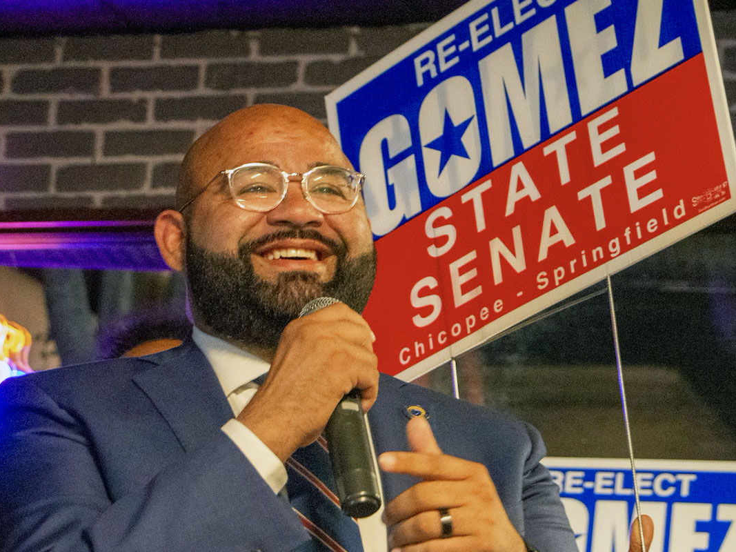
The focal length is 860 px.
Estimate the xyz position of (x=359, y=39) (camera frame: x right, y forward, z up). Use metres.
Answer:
(-0.03, 2.91, 0.80)

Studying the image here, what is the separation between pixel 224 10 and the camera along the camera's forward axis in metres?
2.84

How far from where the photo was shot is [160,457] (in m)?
1.20

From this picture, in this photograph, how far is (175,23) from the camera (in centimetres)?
295

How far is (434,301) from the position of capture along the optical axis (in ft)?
6.69

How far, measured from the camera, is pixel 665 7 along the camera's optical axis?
195 centimetres

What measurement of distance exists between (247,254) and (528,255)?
80 cm

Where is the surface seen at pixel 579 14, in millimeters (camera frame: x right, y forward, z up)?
(497, 2037, 615)

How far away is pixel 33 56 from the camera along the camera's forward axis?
303 centimetres

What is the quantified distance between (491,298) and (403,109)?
0.53 m

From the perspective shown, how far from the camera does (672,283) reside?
249 centimetres

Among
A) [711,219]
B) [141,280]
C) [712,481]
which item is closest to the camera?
[711,219]

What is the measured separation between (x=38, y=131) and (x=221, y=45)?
699 millimetres

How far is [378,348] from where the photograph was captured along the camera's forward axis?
2.09m

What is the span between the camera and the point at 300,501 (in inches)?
46.0

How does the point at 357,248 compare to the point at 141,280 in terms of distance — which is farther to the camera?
the point at 141,280

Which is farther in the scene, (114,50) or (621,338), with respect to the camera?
(114,50)

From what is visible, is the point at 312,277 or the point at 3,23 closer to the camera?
the point at 312,277

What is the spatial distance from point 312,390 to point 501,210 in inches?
43.6

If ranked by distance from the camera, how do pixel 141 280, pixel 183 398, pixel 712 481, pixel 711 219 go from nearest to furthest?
pixel 183 398 → pixel 711 219 → pixel 712 481 → pixel 141 280

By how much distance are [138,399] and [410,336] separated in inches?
35.6

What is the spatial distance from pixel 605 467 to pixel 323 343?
1.49m

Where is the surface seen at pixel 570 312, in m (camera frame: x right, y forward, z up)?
(0.58, 2.49, -0.11)
